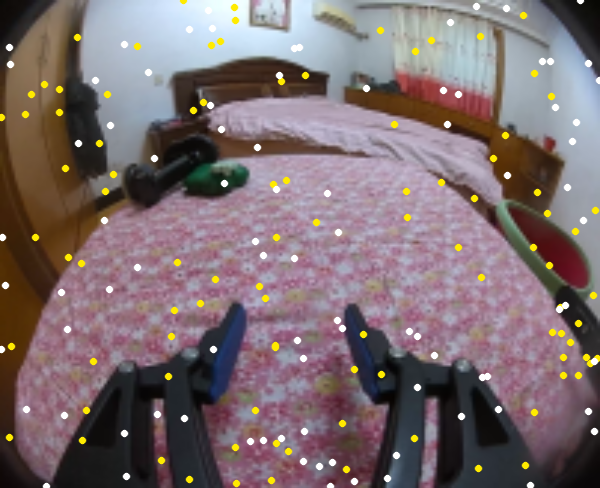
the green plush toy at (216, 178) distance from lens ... 287 mm
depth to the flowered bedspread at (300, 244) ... 208 mm
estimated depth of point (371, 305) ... 155 mm
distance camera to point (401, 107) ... 2529 mm
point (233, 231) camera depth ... 224 mm
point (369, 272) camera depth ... 181 mm
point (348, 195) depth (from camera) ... 292 mm
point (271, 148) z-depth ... 1202 mm
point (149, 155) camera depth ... 1585 mm
